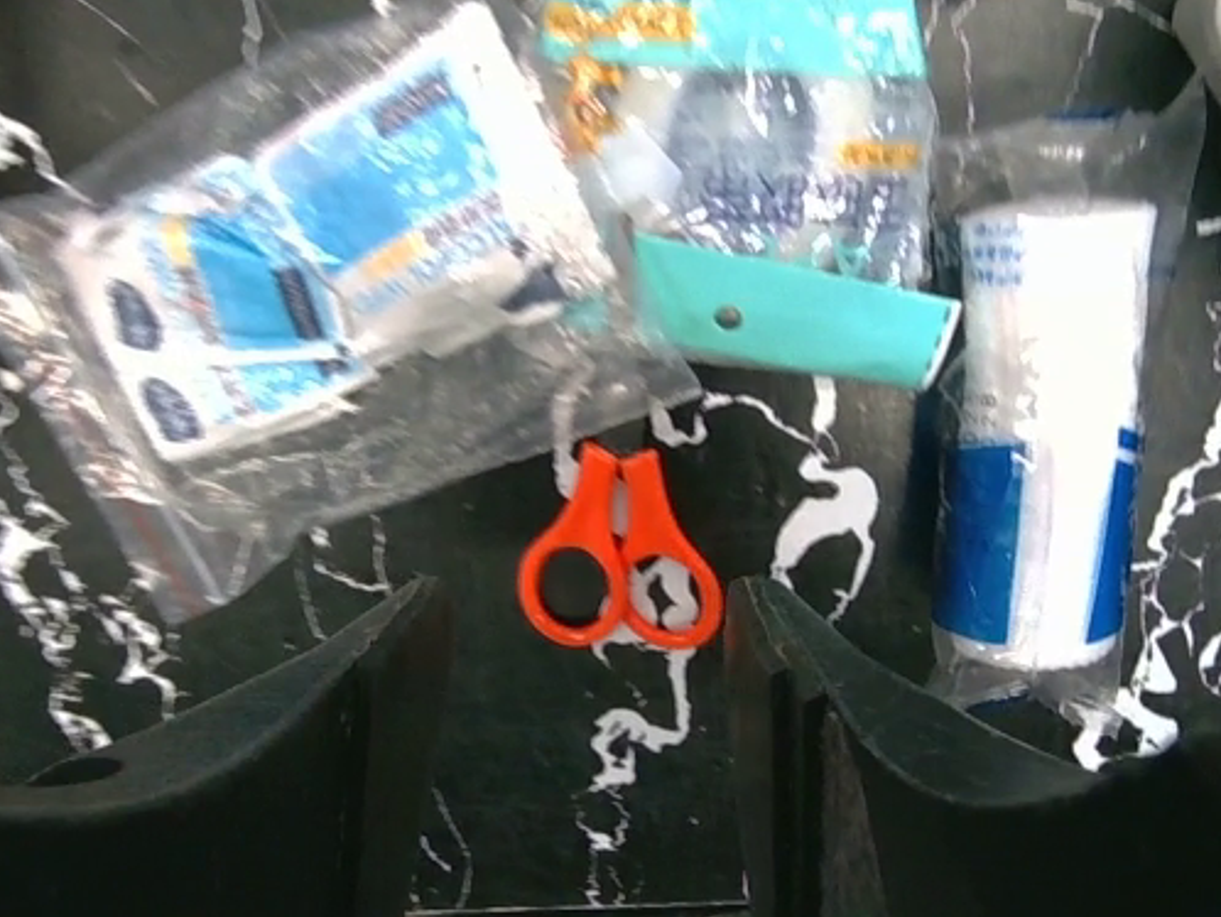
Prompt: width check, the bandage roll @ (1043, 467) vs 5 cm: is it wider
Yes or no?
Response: no

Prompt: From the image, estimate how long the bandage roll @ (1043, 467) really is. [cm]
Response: I'd guess 8.1 cm.

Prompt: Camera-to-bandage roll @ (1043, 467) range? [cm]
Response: It's about 16.0 cm away.

